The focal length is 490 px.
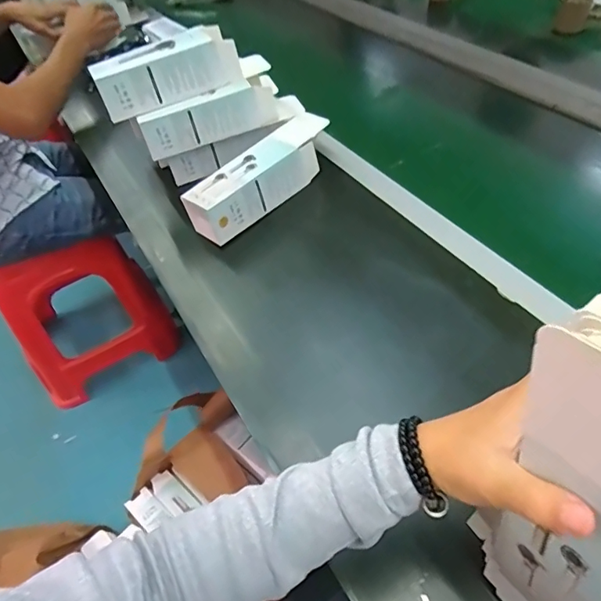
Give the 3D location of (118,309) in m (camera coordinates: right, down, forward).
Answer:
(-0.602, 0.030, 1.627)

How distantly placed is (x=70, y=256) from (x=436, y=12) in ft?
3.40

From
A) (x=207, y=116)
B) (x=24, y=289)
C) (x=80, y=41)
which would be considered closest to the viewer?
(x=207, y=116)

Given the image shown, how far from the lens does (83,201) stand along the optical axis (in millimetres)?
1090

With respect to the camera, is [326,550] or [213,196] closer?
[326,550]

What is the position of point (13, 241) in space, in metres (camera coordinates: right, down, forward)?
(-0.605, -0.125, 1.036)

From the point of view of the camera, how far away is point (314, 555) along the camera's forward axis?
31.4 centimetres

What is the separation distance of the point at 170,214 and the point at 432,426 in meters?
0.63

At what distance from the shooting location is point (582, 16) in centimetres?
91.0

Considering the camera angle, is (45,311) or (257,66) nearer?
(257,66)

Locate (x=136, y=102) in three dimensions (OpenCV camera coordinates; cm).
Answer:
(-21.4, -25.7, 64.0)

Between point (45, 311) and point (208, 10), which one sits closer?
point (208, 10)

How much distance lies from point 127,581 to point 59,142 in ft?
3.89

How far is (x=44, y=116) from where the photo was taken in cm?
95.1

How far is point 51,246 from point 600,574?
1167mm

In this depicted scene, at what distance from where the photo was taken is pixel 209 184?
2.115ft

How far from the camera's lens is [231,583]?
303 mm

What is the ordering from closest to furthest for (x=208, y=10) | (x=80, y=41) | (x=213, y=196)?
(x=213, y=196) < (x=80, y=41) < (x=208, y=10)

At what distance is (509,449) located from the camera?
0.831 ft

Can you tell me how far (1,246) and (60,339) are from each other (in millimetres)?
669

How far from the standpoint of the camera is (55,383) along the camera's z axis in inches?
52.77

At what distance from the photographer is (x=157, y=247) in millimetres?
682

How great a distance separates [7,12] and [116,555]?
49.08 inches
